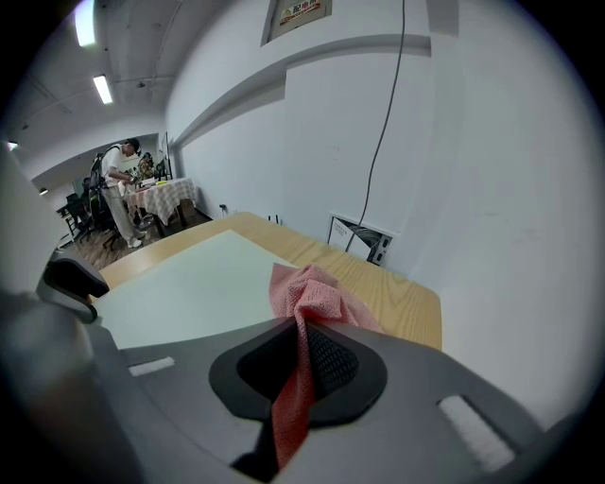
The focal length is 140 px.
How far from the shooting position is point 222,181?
1.328 m

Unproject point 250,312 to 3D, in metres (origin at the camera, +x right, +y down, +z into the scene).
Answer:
(-0.044, 0.058, 0.114)

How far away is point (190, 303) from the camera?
4.39 inches

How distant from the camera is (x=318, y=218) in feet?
2.422

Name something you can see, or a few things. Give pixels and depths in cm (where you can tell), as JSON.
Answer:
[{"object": "person", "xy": [113, 189]}, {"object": "cloth", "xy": [308, 290], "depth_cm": 11.9}, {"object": "board", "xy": [189, 285], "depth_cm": 12.9}]

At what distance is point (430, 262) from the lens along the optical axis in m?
0.406

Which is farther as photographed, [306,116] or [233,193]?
[233,193]

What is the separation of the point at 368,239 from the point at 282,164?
0.612 metres

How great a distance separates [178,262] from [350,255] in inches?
11.93

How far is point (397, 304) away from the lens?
189 millimetres

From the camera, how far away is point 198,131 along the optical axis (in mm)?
1343

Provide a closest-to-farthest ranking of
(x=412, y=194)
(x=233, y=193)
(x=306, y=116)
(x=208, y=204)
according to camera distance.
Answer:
(x=412, y=194), (x=306, y=116), (x=233, y=193), (x=208, y=204)

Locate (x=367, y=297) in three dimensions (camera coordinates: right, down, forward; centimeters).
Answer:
(10.2, 8.0, 20.3)

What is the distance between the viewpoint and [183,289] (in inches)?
4.84

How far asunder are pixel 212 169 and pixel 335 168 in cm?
157.1

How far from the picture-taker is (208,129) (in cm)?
117.5

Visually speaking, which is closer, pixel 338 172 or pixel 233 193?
pixel 338 172

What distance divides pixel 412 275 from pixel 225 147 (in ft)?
5.469
